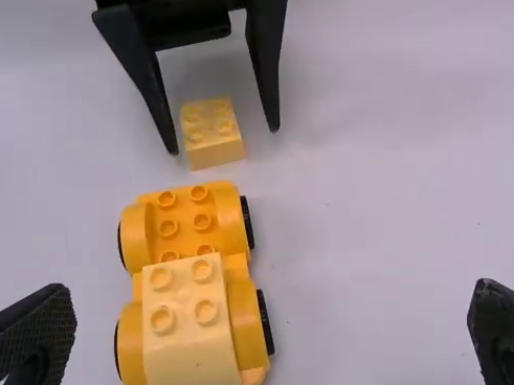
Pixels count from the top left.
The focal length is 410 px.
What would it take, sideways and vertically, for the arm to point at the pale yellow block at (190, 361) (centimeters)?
2.8 cm to the left / 5.7 cm down.
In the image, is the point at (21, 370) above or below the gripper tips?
Below.
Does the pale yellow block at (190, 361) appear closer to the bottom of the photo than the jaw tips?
Yes.
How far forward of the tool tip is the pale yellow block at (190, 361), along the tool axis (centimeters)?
2.8 cm.
